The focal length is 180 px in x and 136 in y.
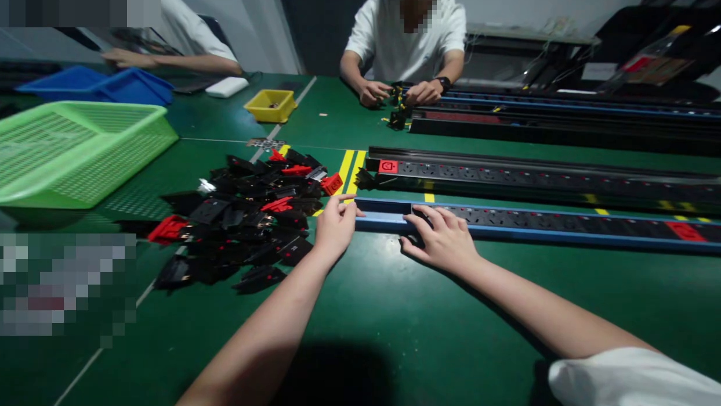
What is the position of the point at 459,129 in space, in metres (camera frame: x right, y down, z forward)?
(0.287, -0.280, 0.496)

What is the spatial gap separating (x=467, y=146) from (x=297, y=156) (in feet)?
1.487

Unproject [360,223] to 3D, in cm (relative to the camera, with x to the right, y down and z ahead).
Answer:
(0.2, 5.3, 33.9)

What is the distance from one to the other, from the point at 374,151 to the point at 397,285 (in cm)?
38.3

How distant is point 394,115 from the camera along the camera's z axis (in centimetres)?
54.2

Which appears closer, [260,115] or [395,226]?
[395,226]

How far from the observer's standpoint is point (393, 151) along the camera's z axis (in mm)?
438

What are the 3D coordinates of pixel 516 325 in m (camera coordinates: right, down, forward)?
(0.217, 0.226, 0.230)

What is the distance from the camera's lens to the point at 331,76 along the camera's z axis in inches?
31.95

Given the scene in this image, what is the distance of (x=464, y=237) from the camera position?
10.57 inches

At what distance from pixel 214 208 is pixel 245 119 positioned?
0.458 meters

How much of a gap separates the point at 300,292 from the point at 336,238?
96mm

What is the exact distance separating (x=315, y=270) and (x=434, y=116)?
57.6 centimetres

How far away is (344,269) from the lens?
0.982 ft

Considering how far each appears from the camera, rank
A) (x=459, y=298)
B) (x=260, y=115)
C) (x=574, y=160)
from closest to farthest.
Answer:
(x=459, y=298), (x=574, y=160), (x=260, y=115)

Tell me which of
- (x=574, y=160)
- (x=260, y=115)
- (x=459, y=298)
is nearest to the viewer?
(x=459, y=298)

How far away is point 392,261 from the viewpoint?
0.302 m

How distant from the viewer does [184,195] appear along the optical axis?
348 millimetres

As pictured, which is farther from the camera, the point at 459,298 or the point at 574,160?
the point at 574,160

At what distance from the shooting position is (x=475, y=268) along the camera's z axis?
0.244m

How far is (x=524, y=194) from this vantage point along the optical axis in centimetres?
37.5

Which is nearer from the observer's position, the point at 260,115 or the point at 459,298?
the point at 459,298

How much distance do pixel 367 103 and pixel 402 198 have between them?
49.9 cm
